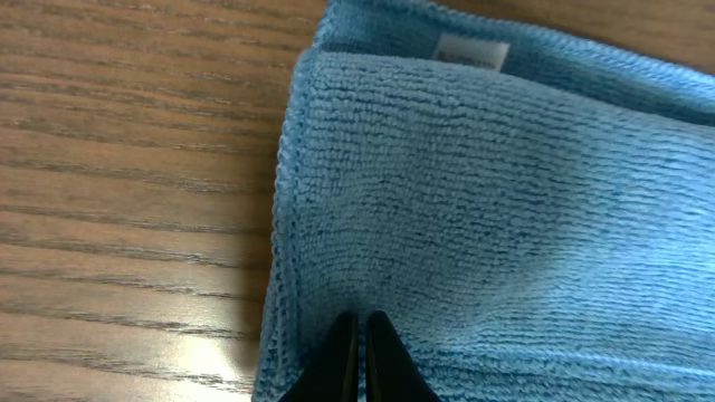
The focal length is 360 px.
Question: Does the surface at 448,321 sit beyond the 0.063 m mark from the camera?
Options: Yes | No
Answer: Yes

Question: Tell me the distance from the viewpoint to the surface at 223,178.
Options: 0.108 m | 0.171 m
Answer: 0.108 m

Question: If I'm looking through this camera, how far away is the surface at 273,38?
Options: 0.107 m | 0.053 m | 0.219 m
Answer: 0.107 m

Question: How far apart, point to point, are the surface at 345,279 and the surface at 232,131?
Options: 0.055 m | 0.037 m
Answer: 0.055 m

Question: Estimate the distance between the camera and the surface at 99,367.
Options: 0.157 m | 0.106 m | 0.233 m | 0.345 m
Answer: 0.106 m

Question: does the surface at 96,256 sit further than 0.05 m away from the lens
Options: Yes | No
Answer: Yes

